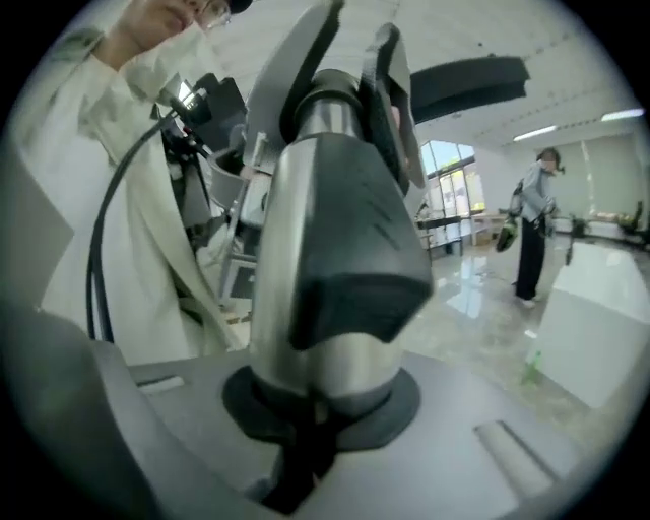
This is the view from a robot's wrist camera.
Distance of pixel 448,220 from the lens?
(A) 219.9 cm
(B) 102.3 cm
(A)
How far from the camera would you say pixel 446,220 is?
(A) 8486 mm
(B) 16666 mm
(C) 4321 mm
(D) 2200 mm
(D)
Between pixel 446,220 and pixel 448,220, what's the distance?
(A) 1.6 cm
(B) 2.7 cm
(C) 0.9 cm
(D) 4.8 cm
(D)
